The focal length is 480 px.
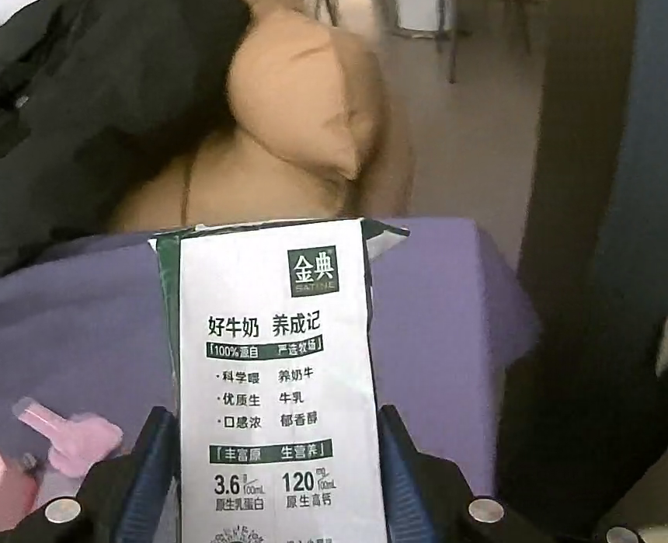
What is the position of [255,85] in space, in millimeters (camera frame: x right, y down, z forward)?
(-88, -223, 536)

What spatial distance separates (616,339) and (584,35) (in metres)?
0.27

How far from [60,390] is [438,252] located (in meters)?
0.30

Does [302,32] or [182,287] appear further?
[302,32]

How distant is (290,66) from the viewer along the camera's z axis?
0.49 metres

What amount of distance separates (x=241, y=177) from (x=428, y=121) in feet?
4.44

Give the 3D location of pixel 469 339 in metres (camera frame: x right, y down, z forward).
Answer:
(0.087, 0.042, 0.295)

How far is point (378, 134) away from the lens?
1.626 ft

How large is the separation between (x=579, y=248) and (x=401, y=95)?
1713mm

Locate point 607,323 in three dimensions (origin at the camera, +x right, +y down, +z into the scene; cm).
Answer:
(23.2, 4.0, 35.5)

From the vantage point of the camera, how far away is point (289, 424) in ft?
0.36

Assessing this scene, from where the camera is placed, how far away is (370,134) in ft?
1.55

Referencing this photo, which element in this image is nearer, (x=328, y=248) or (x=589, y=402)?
(x=328, y=248)

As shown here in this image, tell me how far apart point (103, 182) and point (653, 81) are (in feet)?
1.64

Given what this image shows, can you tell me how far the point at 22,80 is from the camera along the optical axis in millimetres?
579

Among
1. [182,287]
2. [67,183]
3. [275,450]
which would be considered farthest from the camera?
[67,183]

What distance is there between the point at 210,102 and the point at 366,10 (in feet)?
10.01

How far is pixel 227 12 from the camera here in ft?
1.98

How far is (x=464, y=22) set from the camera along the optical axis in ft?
8.19

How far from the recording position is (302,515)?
101 mm

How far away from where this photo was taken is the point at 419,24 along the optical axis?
2433 millimetres

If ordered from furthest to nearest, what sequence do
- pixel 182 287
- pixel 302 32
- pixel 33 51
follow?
pixel 33 51 > pixel 302 32 > pixel 182 287

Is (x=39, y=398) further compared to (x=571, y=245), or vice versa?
(x=571, y=245)
